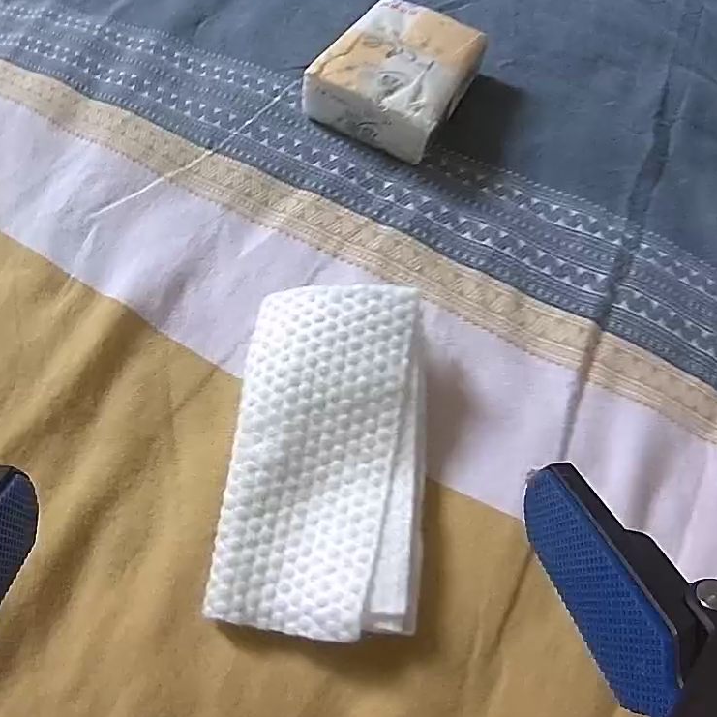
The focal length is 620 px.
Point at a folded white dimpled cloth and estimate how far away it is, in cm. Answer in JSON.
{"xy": [325, 460], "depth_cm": 15.8}
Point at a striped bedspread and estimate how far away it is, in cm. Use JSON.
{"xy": [40, 373], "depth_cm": 19.2}
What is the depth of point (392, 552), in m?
0.144
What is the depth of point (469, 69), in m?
0.226
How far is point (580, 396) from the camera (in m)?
0.179
